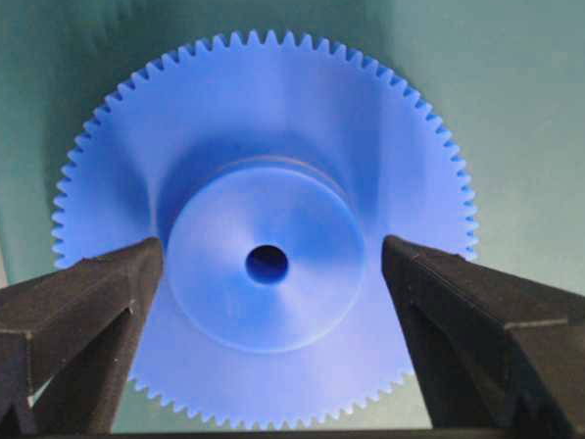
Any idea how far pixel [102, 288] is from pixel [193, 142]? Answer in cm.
6.2 cm

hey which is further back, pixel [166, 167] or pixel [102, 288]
Pixel [166, 167]

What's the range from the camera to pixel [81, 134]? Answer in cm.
17.9 cm

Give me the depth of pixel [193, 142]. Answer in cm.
17.7 cm

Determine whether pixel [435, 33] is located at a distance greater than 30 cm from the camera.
No

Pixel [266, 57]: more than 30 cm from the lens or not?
No

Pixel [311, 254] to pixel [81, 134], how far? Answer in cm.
7.5 cm

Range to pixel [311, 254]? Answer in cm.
18.0 cm

